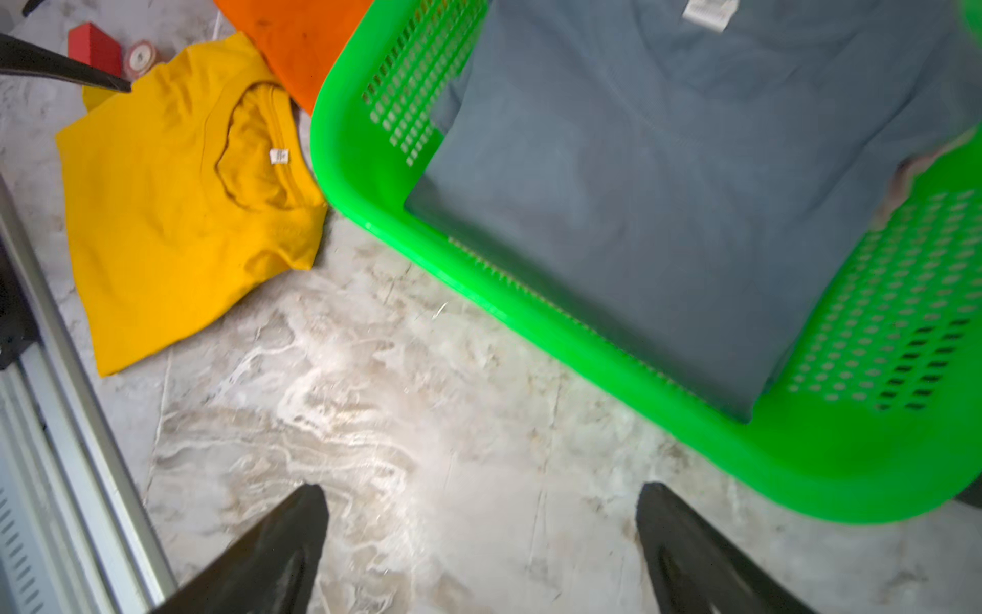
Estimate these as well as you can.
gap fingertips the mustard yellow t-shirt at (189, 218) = 37cm
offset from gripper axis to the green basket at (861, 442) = Right: 18cm; down: 4cm
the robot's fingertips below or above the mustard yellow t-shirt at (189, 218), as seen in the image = Below
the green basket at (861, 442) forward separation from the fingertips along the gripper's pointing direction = 6cm
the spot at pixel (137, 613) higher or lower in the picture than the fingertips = Lower
